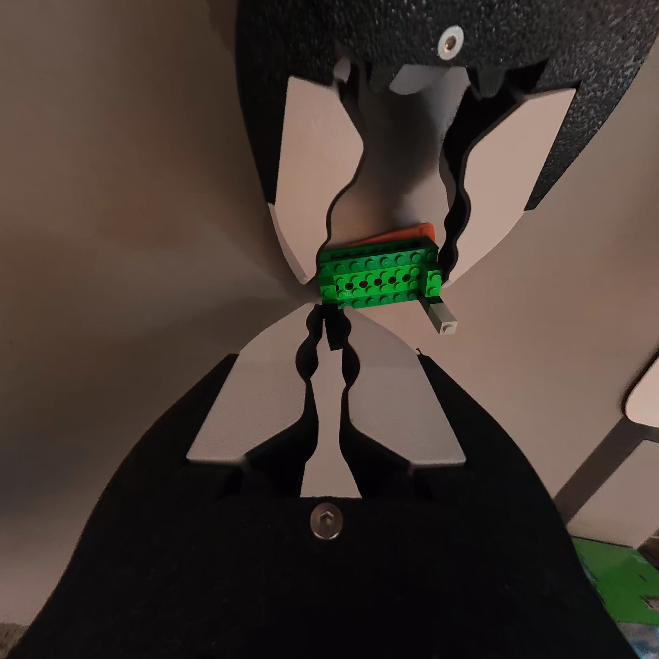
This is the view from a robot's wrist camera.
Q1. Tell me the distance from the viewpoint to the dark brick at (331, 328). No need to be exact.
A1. 14 cm

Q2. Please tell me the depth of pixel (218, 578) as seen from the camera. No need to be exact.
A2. 4 cm

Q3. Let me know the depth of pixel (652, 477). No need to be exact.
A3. 30 cm

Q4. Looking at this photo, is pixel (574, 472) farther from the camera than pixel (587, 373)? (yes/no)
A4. yes

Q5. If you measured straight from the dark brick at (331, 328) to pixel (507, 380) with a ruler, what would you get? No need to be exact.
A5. 17 cm

